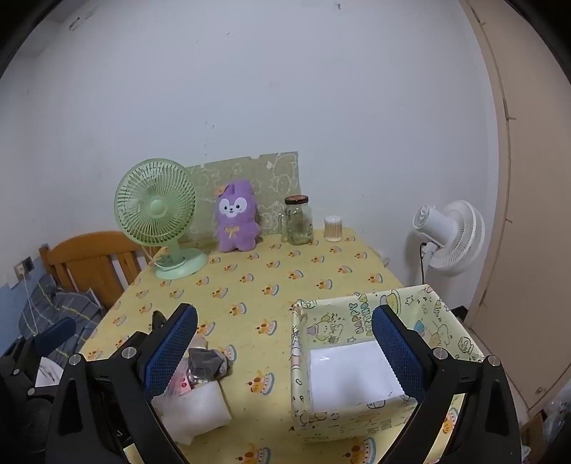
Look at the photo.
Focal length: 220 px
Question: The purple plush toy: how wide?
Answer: about 125 millimetres

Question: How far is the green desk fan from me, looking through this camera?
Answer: about 433 millimetres

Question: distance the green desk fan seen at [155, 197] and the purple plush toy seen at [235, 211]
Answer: about 260 millimetres

